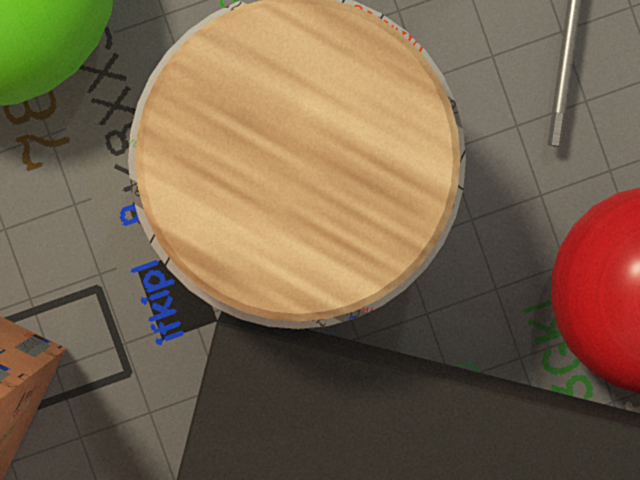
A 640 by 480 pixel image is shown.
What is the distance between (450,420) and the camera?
0.44m

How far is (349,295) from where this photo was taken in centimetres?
38.5

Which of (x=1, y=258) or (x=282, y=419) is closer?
(x=282, y=419)

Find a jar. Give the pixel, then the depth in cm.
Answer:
(296, 160), 38.4 cm

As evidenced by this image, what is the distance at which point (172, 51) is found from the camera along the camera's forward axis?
15.78 inches

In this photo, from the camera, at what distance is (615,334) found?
44.1cm

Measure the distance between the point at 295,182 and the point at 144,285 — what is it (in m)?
0.12

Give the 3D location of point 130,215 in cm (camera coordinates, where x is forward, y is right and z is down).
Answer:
(48.7, -5.7, -0.7)

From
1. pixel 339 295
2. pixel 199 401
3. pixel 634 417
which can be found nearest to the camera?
pixel 339 295

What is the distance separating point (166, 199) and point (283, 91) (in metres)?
0.04

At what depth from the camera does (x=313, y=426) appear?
17.30 inches

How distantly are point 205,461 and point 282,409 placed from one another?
0.03 meters

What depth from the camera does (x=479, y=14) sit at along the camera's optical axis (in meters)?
0.49

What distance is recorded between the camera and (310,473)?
1.443 feet

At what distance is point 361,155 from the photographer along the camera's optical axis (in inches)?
15.12

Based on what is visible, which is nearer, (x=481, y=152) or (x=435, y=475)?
(x=435, y=475)

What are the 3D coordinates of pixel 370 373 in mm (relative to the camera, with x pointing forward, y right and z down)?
(439, 14, 36)
